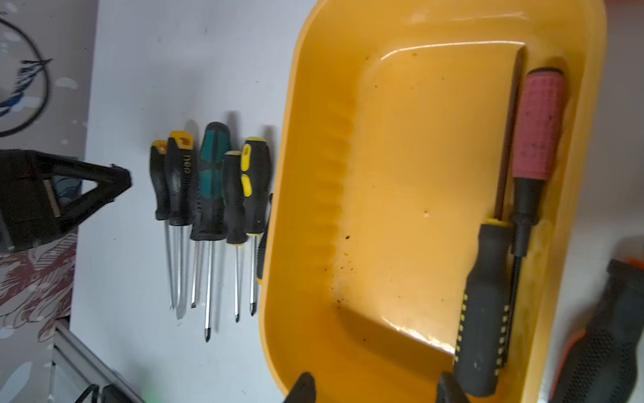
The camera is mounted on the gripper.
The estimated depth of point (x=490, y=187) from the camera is 182 mm.
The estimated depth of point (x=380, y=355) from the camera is 218 mm.
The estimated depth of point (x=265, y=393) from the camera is 303 mm.
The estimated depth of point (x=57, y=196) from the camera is 267 mm.
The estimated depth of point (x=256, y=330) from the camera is 311 mm.
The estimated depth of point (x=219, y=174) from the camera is 311 mm.
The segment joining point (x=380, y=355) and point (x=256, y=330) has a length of 139 mm.
